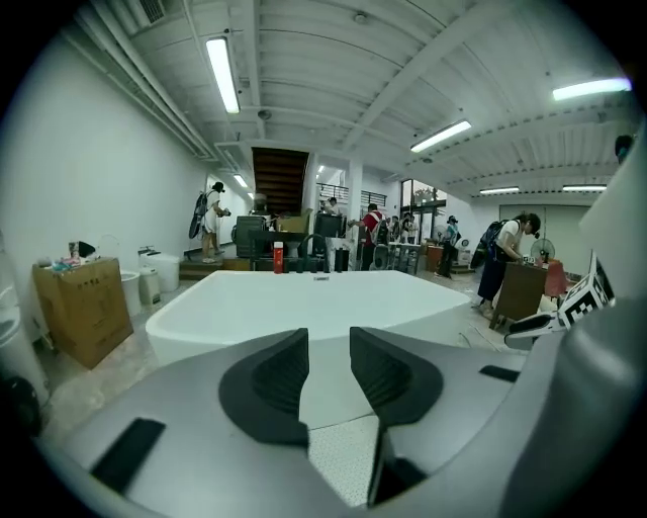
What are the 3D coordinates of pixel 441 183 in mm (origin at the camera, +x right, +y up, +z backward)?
(3436, 2163, -3678)

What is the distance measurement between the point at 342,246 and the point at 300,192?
2.245 meters

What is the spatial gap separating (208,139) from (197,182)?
989mm

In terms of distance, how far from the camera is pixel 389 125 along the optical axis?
202.3 cm

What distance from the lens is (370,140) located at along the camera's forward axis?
255.3 cm

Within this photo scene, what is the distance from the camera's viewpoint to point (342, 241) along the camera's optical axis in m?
2.642

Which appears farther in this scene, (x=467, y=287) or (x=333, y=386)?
(x=467, y=287)

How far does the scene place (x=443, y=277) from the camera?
129.08 inches

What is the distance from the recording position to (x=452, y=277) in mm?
3327

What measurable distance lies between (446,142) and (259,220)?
3857 mm

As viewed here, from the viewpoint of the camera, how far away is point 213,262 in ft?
7.962

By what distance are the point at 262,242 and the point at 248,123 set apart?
217.6 cm

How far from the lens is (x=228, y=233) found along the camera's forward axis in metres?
4.553

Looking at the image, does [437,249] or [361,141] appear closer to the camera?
[361,141]

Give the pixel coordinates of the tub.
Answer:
(302, 303)

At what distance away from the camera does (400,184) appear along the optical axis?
6642mm

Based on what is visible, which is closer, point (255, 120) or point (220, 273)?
point (220, 273)

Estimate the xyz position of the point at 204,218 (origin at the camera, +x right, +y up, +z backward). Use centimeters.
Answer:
(-229.0, 71.3, -238.5)

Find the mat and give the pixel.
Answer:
[348, 456]
